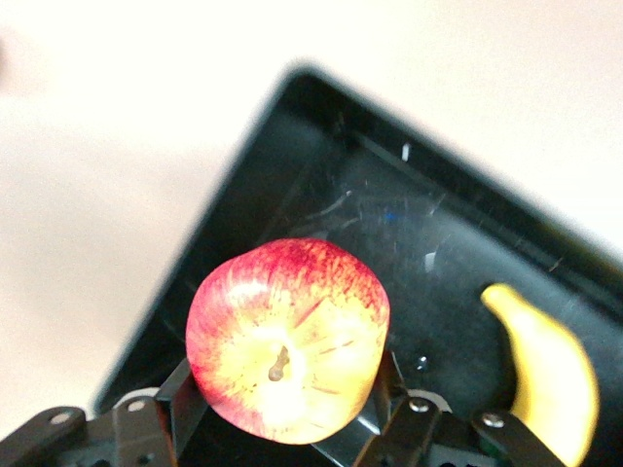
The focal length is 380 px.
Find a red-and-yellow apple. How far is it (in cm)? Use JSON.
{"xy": [288, 341], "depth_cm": 11.3}
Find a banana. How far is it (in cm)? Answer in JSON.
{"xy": [549, 375], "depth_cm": 22.1}
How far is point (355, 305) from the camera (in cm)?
11.8
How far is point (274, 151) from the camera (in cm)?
21.5
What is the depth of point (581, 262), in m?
0.20
